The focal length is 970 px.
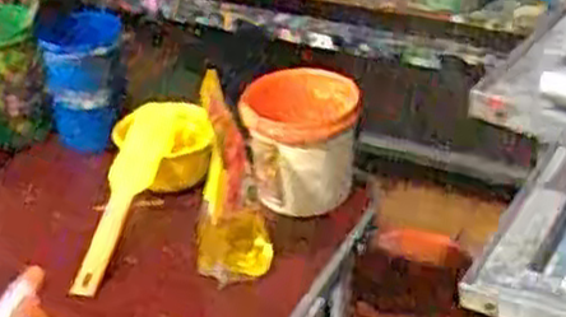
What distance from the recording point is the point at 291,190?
3.530ft

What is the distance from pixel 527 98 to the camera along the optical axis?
28.12 inches

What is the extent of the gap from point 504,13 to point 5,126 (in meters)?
0.643

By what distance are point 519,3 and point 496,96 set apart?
56.6 cm

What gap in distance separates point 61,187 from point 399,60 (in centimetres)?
48.7

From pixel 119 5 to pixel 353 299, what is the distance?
1.809 feet

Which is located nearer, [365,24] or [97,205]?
[97,205]

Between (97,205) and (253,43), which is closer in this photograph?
(97,205)

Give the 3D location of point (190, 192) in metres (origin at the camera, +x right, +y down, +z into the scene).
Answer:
(-0.105, 0.039, 1.120)

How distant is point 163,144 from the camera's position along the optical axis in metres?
1.133

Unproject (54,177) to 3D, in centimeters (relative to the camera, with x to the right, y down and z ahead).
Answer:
(-26.7, 2.2, 115.6)

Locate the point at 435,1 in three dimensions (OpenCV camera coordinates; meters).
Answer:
(0.209, -0.215, 1.319)

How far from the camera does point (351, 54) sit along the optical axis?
136.3 cm

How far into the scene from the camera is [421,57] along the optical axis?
1.300 m

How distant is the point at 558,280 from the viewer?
0.733 metres

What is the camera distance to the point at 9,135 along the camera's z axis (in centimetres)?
118.1

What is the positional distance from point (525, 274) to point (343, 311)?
63.3cm

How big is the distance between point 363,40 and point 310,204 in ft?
1.074

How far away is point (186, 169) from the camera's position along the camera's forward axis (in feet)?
3.616

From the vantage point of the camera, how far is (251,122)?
1.040 m
